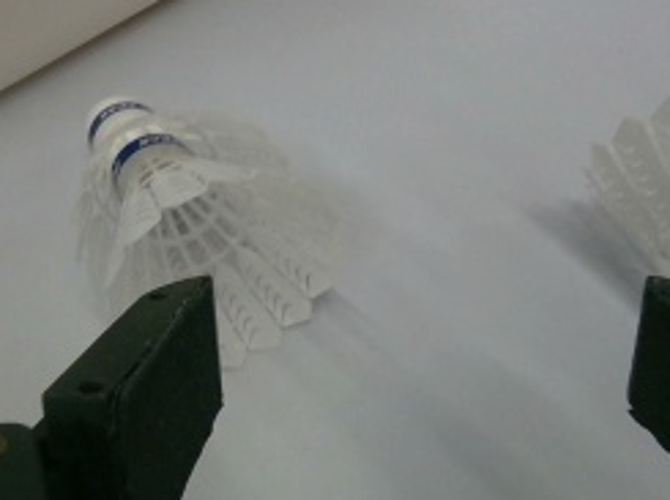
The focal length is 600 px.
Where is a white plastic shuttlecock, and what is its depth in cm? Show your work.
Location: (231, 200)
Opposite edges: (81, 213), (336, 263)
Size in pixels = sqrt((336 - 81)**2 + (263 - 213)**2) = 260 px
True size ~ 9.0 cm
Distance = focal length * true size / size in pixels = 600 * 9.0 / 260 = 20.8 cm
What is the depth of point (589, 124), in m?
0.220
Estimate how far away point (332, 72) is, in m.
0.239
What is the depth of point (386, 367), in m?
0.172
